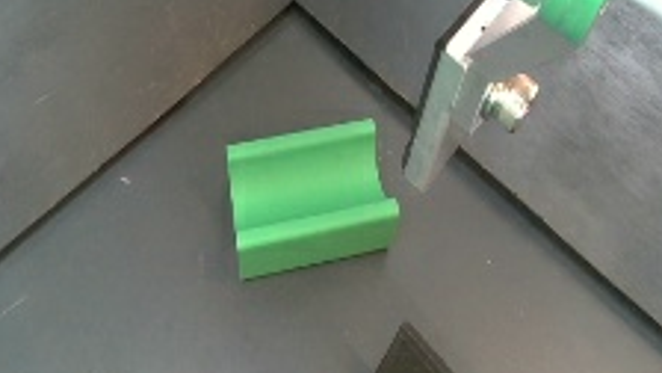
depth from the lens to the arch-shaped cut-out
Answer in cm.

around 30.5 centimeters

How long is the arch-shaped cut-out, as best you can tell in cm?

around 9.8 centimeters

